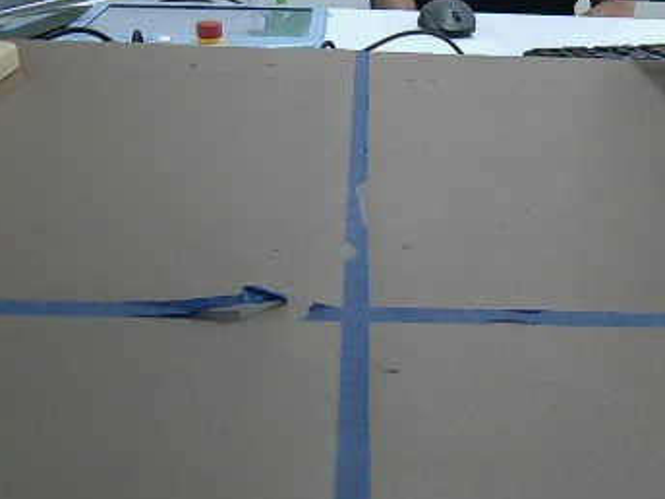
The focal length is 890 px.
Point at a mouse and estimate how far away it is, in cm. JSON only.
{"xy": [449, 18], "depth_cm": 120.5}
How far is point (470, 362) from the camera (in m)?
0.305
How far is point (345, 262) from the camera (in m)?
0.368
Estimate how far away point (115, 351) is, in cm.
30.2
